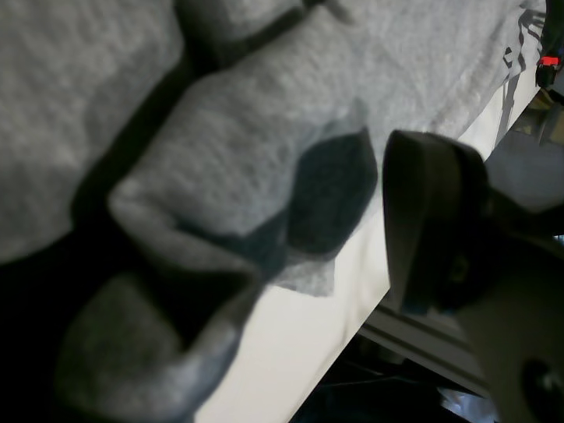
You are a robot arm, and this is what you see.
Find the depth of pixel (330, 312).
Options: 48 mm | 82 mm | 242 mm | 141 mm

242 mm

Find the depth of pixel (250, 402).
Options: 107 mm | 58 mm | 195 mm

195 mm

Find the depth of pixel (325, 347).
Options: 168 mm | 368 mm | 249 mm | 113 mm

249 mm

